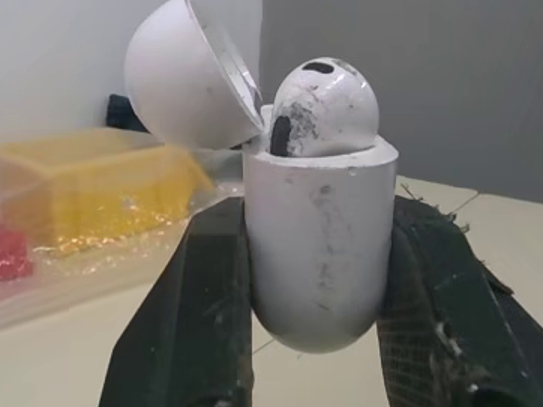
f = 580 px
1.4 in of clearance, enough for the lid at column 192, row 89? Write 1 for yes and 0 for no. 1
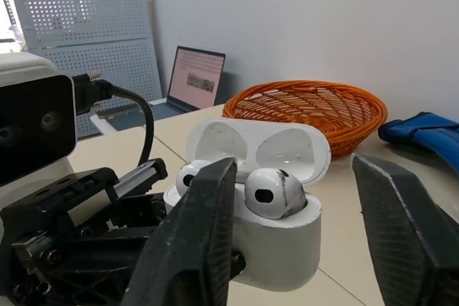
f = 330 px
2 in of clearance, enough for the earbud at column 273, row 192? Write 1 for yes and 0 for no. 1
